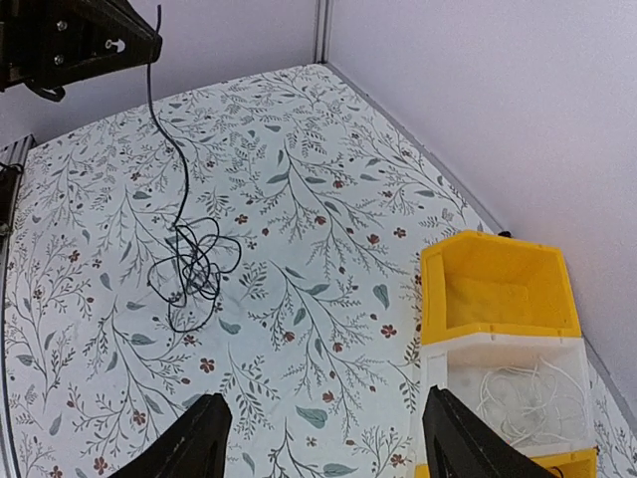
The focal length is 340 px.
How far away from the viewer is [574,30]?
0.262 metres

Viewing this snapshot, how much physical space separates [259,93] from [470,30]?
1.385 ft

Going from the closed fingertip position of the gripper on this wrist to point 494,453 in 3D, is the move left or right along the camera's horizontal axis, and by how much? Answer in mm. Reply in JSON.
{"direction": "right", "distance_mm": 36}

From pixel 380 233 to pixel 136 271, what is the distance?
32.1cm

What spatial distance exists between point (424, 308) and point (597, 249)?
253 millimetres

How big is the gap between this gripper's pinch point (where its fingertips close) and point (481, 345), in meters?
0.246

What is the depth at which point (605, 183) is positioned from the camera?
11.89 inches

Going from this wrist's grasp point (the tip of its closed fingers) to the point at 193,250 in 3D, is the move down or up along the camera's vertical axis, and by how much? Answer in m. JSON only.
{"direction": "up", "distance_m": 0.035}

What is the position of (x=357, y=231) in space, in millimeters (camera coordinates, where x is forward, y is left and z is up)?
(445, -50, 7)

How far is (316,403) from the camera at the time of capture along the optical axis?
0.312 meters

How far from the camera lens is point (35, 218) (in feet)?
1.376

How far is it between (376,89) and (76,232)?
616 mm

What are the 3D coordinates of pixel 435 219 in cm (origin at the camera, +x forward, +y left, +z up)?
(46.7, -16.6, 2.5)

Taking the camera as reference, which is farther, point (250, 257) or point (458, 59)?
point (458, 59)

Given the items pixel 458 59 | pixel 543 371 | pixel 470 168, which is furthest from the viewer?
pixel 470 168

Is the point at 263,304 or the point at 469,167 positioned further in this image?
the point at 469,167

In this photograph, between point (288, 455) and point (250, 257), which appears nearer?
point (288, 455)

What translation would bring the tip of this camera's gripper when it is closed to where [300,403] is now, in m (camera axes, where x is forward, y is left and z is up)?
(0.218, 0.021, -0.114)

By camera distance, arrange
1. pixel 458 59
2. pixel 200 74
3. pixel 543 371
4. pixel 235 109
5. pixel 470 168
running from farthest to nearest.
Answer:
pixel 200 74, pixel 235 109, pixel 470 168, pixel 458 59, pixel 543 371

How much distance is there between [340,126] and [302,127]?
69 mm

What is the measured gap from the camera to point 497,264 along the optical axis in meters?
0.378

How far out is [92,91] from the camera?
57.8cm

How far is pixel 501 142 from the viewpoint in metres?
0.434

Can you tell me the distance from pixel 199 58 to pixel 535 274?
30.04 inches

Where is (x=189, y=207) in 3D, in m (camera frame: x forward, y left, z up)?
(0.452, 0.182, 0.041)

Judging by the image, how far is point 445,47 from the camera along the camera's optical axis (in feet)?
1.491

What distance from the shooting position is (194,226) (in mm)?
432
